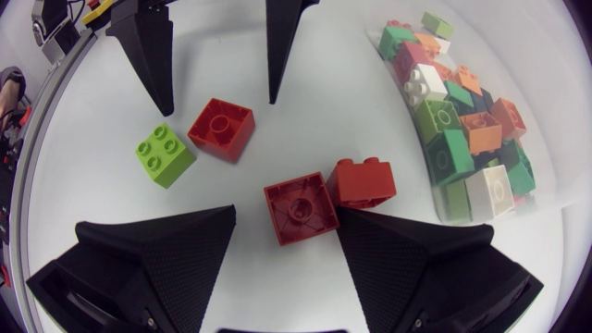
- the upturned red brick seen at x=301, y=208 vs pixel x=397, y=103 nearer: the upturned red brick seen at x=301, y=208
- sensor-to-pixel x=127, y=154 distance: 14.0cm
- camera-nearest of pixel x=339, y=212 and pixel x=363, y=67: pixel x=339, y=212
